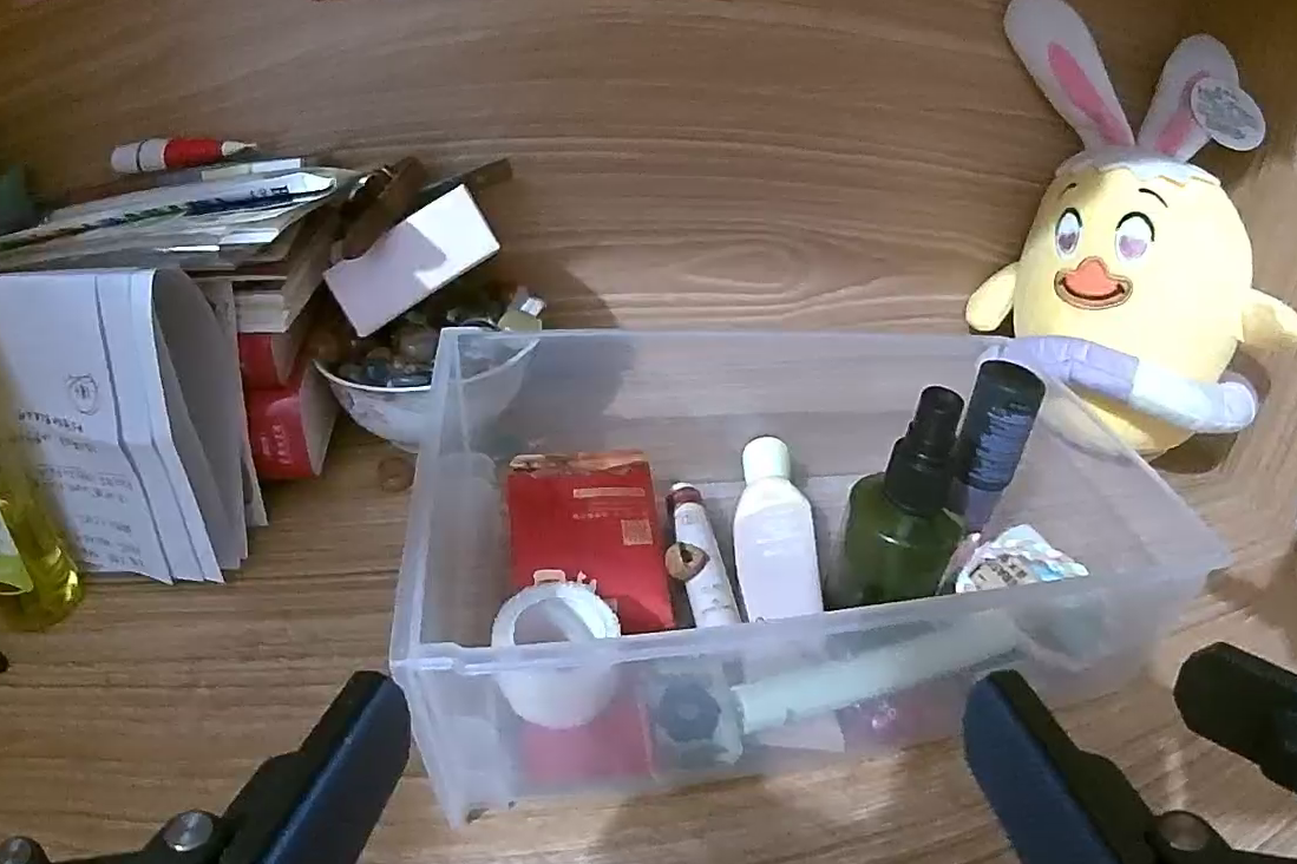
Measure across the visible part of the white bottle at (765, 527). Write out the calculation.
Physical size ≈ 3.2 cm
Endpoints: (733, 531), (813, 522)
Size in pixels = √((813 − 733)² + (531 − 522)²) = 81 px
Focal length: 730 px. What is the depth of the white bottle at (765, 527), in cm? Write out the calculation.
Distance from the camera = focal length × physical size ÷ size in pixels = 730 × 3.2 ÷ 81 = 28.8 cm
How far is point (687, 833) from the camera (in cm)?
19.4
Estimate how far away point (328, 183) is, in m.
0.227
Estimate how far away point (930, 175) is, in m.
0.392
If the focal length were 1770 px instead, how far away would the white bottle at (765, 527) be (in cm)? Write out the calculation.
Distance from the camera = focal length × physical size ÷ size in pixels = 1770 × 3.2 ÷ 81 = 69.9 cm
